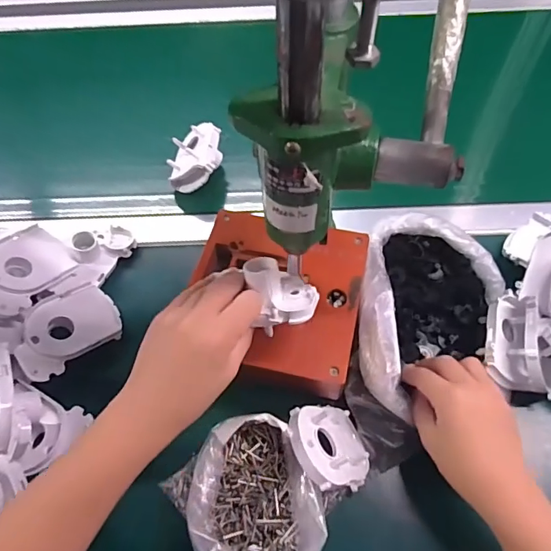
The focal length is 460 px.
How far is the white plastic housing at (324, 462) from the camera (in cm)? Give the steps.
Opposite edges: (313, 405), (354, 491)
Physical size ≈ 7.7 cm
Size in the image = √((354 - 313)² + (491 - 405)²) = 95 px
Distance = focal length · physical size / size in the image = 460 · 7.7 / 95 = 37.3 cm
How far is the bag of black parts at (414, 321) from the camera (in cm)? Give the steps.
Opposite edges: (425, 214), (381, 471)
Physical size ≈ 24.2 cm
Size in the image = √((425 - 381)² + (471 - 214)²) = 261 px
Distance = focal length · physical size / size in the image = 460 · 24.2 / 261 = 42.7 cm
